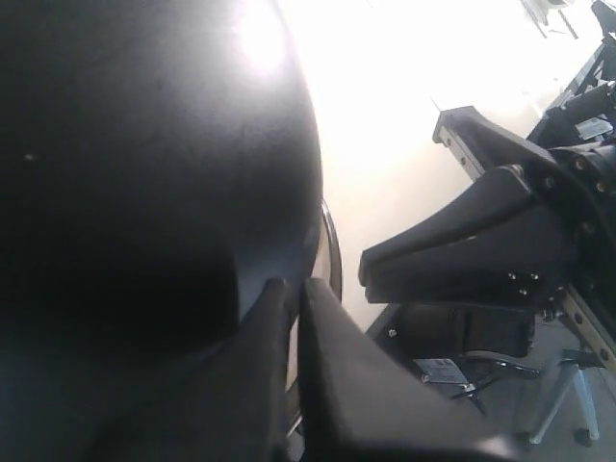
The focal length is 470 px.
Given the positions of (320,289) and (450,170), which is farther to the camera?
(450,170)

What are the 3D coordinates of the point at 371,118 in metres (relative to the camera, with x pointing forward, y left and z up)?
(0.731, -0.100, 0.139)

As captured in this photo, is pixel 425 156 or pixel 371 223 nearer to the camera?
pixel 371 223

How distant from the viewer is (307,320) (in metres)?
0.101

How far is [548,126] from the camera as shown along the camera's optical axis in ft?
3.662

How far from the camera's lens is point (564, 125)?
1077mm

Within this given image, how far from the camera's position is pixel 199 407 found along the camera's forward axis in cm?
6.1

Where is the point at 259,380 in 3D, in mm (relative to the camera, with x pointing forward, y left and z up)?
(70, 7, -25)

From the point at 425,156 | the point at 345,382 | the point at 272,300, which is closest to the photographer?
the point at 345,382

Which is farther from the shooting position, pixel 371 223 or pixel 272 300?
pixel 371 223

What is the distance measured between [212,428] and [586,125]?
1169mm

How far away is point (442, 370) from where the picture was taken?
0.584 metres

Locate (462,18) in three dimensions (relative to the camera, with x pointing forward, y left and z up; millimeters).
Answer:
(964, -315, 384)

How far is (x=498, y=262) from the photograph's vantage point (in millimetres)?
182

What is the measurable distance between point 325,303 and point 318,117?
59.0cm

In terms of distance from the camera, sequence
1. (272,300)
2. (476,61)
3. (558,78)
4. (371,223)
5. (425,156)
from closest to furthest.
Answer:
(272,300) → (371,223) → (425,156) → (476,61) → (558,78)

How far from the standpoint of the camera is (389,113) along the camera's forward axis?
2.480 feet

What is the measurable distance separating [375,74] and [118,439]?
0.768 meters

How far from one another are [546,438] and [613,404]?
0.485 m

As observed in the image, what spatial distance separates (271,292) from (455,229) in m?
0.104

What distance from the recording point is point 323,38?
0.730 metres

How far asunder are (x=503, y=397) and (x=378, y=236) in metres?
1.639

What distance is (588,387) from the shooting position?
7.125ft
